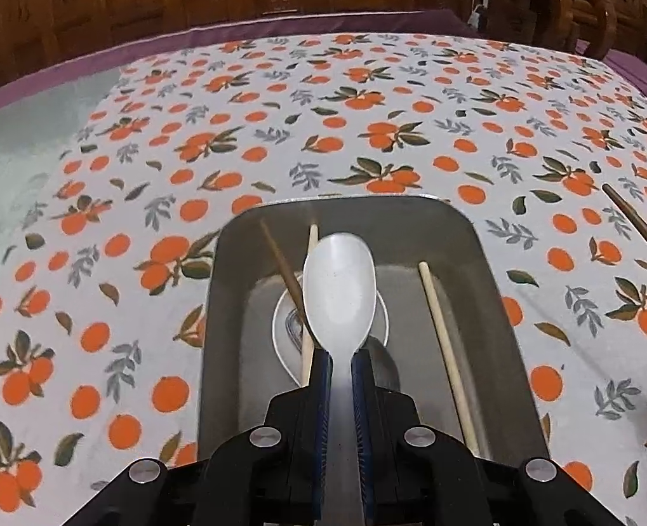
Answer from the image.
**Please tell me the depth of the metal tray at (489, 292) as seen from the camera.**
16.1 cm

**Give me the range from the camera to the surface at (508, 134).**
33.1 cm

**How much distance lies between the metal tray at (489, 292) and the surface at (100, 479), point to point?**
21.0 cm

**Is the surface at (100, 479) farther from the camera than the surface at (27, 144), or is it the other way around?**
the surface at (27, 144)

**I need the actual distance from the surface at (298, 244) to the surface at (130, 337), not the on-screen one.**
11.3 cm

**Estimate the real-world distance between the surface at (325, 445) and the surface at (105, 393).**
15.8 cm

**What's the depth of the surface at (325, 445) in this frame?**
8.4 cm

